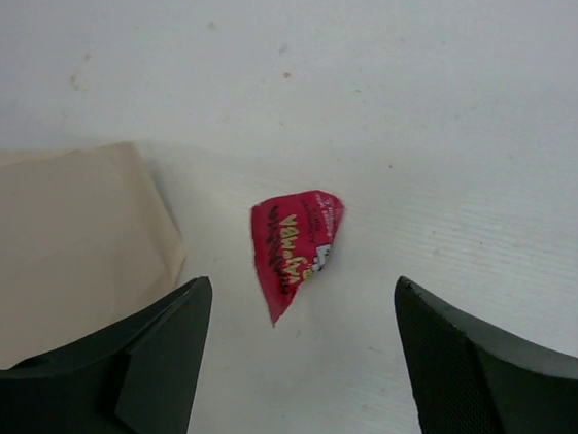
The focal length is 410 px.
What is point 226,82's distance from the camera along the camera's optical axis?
0.41 meters

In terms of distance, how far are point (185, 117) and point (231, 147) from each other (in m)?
0.07

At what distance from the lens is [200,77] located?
1.367 ft

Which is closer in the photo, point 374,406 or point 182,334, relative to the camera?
point 182,334

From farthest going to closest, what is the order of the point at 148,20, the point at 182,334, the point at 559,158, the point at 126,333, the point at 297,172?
the point at 148,20 > the point at 297,172 > the point at 559,158 > the point at 182,334 > the point at 126,333

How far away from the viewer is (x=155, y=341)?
9.4cm

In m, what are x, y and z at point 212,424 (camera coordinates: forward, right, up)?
(0.346, -0.066, -0.179)

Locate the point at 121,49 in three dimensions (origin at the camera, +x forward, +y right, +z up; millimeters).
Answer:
(463, -188, 187)

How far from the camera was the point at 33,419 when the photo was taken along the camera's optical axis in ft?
0.18

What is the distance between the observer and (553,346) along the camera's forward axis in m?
0.27

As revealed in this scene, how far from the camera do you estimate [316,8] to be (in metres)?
0.38

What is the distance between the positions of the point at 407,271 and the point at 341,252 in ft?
0.18

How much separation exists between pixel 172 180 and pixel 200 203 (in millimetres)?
42

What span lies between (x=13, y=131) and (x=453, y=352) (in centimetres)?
57.1

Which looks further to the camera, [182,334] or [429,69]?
[429,69]

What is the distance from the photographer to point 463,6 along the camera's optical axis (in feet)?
1.10

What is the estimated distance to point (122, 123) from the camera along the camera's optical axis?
1.454ft

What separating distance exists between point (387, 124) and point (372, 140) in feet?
0.06

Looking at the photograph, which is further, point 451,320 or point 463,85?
point 463,85

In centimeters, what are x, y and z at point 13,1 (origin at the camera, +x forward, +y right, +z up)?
(54.4, -35.8, 28.0)

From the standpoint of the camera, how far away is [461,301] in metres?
0.29

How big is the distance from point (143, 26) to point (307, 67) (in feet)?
0.68

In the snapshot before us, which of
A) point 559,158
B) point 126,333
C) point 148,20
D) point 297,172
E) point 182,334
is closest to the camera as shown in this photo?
point 126,333
